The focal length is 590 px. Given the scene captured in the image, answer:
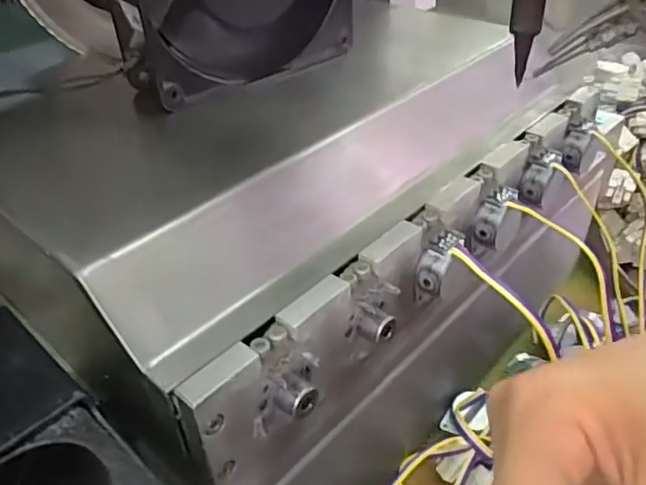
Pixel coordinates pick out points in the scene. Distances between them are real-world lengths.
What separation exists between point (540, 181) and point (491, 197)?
0.04 meters

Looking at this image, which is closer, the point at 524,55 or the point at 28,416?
the point at 28,416

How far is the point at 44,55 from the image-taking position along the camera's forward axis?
0.36m

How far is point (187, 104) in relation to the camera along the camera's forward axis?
0.939ft

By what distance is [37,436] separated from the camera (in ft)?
0.54

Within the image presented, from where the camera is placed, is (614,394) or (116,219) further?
(116,219)

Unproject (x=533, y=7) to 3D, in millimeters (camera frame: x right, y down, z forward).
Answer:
(77, -87, 218)

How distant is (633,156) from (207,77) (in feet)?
1.39

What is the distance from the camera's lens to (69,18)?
34.9 cm

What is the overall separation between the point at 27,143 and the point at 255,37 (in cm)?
13.0

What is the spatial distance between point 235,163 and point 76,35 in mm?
124

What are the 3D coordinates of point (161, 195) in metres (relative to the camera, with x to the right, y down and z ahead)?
(-0.090, -0.026, 0.331)

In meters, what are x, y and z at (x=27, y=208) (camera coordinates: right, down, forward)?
(-0.157, -0.018, 0.313)

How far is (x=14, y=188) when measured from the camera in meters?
0.31

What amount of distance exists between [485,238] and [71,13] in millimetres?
274

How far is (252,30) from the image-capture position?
29.4 cm

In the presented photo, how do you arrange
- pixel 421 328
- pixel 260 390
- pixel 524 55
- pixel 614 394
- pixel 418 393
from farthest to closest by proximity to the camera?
pixel 418 393, pixel 421 328, pixel 524 55, pixel 260 390, pixel 614 394

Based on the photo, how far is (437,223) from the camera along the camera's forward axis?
0.25 m

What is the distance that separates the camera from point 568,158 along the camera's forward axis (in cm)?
32.4

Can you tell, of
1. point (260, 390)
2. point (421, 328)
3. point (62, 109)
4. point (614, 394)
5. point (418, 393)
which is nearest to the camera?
point (614, 394)

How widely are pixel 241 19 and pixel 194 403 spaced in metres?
0.19

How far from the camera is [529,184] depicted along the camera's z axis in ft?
0.98
